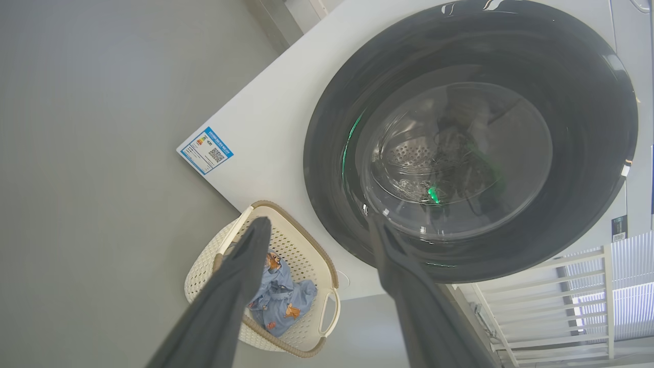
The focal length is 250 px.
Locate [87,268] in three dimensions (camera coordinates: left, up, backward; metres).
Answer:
(0.321, -0.121, -0.325)

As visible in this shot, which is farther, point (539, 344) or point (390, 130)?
point (539, 344)

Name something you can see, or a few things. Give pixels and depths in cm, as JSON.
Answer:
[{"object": "white railing", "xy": [562, 302], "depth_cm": 141.6}, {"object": "door", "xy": [327, 168], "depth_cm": 41.2}, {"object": "basket", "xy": [302, 246], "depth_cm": 56.1}]

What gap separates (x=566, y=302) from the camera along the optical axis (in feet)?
4.612

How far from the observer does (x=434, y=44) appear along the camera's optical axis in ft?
0.954

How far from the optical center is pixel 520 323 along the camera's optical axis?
1.571 metres

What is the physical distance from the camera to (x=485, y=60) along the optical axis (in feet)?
0.979

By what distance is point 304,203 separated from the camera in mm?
501

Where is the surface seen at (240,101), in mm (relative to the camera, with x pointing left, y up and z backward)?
(136, 120, -399)

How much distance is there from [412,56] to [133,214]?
0.474 meters

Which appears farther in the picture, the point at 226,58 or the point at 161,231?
the point at 226,58

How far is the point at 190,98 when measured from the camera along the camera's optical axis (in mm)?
593

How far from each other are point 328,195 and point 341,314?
19.87 inches

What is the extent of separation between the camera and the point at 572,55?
264 millimetres

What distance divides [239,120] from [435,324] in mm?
414

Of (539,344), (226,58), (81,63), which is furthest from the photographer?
(539,344)

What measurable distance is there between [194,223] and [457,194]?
502 mm

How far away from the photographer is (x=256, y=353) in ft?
1.582
